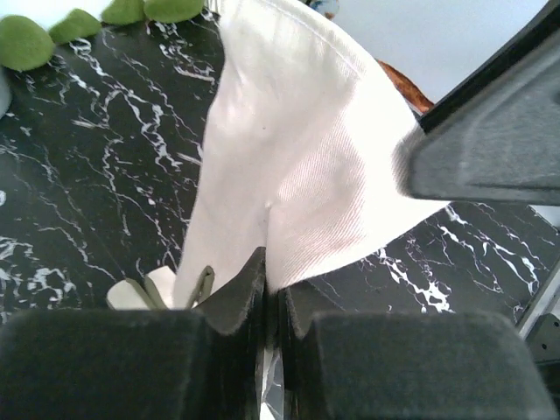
direct distance the surface at (528, 241)–the surface at (549, 115) ... 519 mm.
depth at the surface at (549, 115) ... 76 mm.
the surface at (528, 241) distance to camera ... 489 mm.
est. distance the surface at (444, 50) to the surface at (305, 97) ... 577 mm.
more distant: the surface at (305, 97) or the surface at (60, 40) ... The surface at (60, 40).
the surface at (500, 282) ↔ the surface at (60, 40) distance ... 707 mm.
farther from camera (the surface at (444, 50) vs the surface at (500, 282)) ... The surface at (444, 50).
sensor-to-surface at (384, 51) distance ... 642 mm.
